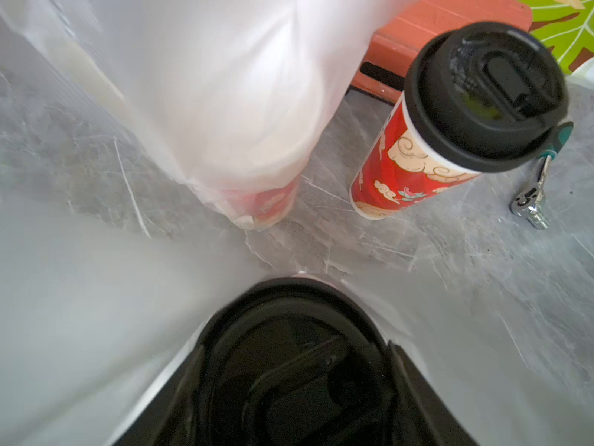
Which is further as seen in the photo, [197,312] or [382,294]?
[382,294]

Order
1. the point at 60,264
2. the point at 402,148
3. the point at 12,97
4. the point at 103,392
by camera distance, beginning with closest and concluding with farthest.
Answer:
the point at 402,148 < the point at 103,392 < the point at 60,264 < the point at 12,97

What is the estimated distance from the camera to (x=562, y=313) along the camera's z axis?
1.014ft

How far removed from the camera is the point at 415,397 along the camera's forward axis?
74mm

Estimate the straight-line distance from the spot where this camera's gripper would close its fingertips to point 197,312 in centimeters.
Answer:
20.3

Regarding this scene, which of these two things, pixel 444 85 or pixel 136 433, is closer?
pixel 136 433

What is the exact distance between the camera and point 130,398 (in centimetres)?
24.1

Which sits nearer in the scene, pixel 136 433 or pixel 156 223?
pixel 136 433

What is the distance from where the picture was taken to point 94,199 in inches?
11.02

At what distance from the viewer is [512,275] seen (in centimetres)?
31.3

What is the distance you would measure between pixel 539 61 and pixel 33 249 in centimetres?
45.6

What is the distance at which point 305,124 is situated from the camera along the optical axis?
0.392ft

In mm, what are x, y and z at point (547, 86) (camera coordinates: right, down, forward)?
(135, -69, 143)

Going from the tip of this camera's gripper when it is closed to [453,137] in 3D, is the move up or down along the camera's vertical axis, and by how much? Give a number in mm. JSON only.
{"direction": "up", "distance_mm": 95}

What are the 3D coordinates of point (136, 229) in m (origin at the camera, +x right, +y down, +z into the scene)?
(-0.185, 0.007, 0.278)

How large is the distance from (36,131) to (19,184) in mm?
66

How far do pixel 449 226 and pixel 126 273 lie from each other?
382mm

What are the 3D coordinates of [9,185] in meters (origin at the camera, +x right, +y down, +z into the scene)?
(-0.337, -0.041, 0.273)

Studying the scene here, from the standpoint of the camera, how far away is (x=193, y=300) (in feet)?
0.877

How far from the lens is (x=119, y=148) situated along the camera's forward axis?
29.7 centimetres

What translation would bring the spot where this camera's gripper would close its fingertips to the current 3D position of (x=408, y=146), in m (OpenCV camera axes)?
(0.078, -0.098, 0.076)

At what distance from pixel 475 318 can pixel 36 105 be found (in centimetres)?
58.5

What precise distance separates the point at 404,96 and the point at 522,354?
30.7 cm

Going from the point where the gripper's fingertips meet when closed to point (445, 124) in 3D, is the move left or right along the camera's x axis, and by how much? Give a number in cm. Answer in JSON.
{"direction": "right", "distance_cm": 8.7}

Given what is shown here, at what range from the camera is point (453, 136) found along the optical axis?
0.145 m

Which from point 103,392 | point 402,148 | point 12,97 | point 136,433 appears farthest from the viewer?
point 12,97

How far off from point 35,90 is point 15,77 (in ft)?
0.115
